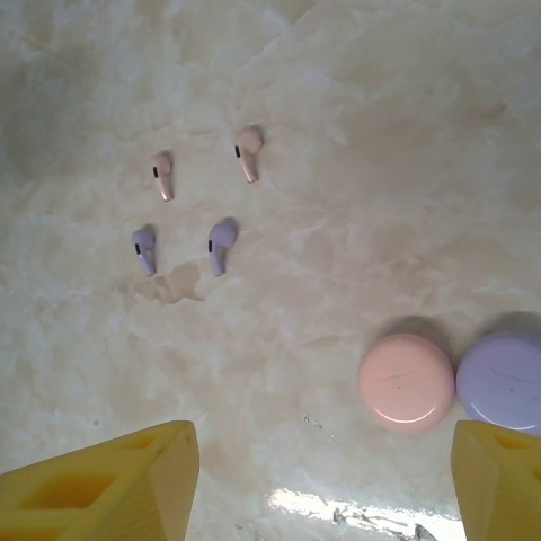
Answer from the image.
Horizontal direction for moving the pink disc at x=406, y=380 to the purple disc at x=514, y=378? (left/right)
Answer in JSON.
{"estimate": "right"}

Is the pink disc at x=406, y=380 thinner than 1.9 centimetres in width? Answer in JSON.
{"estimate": false}

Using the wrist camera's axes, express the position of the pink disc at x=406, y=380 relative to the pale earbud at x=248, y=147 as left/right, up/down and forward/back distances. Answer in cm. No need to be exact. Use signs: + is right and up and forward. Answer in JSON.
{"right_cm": 9, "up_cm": -13, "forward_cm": -6}

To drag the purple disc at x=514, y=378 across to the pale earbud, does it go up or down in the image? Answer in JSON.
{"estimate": "up"}

